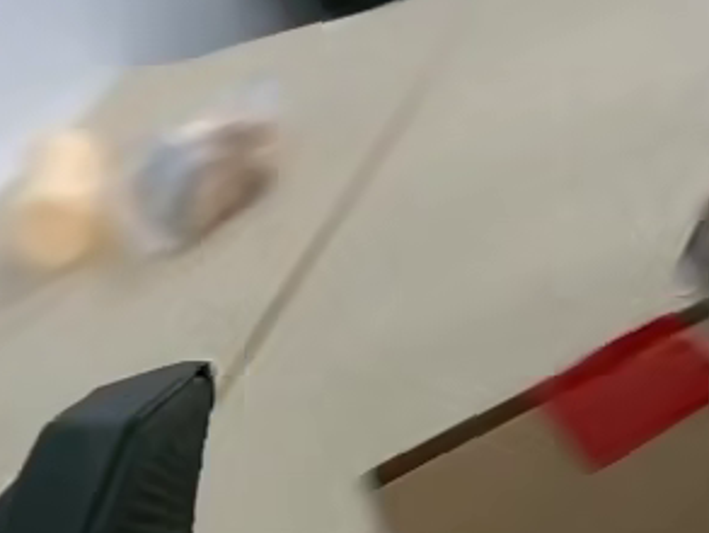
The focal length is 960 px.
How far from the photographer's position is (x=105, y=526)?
67 millimetres

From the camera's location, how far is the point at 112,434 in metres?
0.077

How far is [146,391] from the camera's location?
88 mm

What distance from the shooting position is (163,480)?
0.267 ft

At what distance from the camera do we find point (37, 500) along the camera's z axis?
6.9 centimetres
